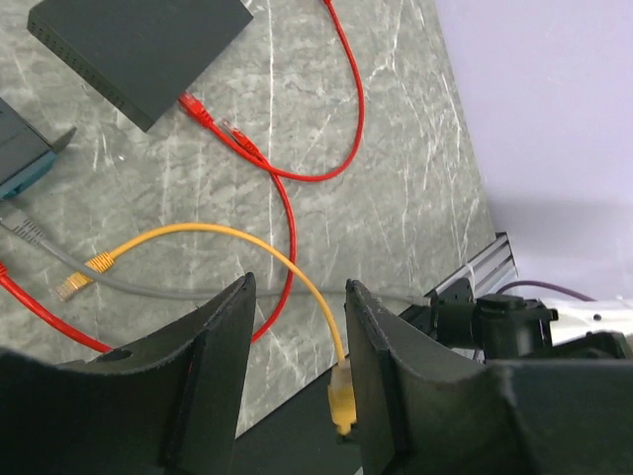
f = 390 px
1. The small black box at (139, 51): nearer than 200 millimeters to the end effector's fingertips? (Y/N)
N.
